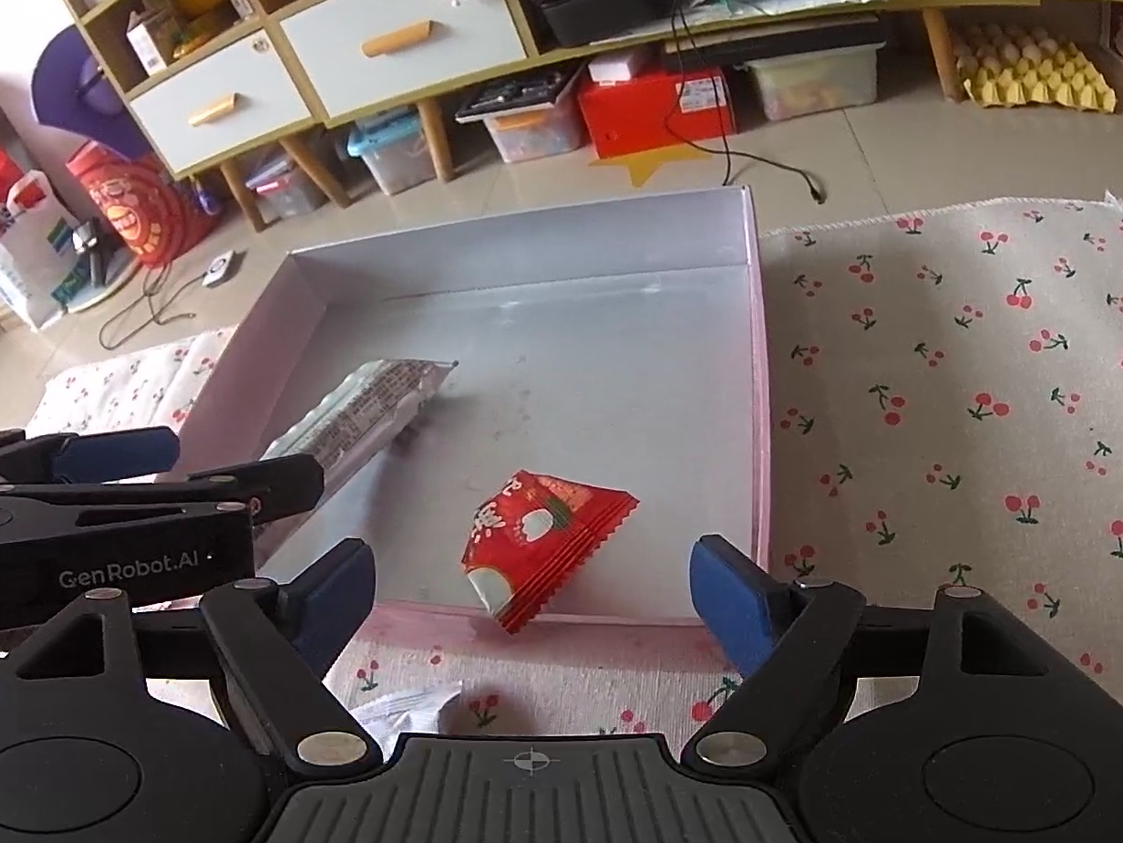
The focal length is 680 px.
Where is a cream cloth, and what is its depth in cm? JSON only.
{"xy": [1005, 411], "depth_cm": 21.2}
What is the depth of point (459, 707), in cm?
21.3
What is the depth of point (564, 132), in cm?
105.5
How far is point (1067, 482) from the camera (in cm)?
18.4
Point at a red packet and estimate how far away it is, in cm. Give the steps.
Location: (540, 547)
Edge pixels: (477, 594), (581, 483)
Size in the image = √((581 − 477)² + (594 − 483)²) = 152 px
Actual size ≈ 4.3 cm
Depth = focal length × actual size / size in the image = 680 × 4.3 / 152 = 19.2 cm
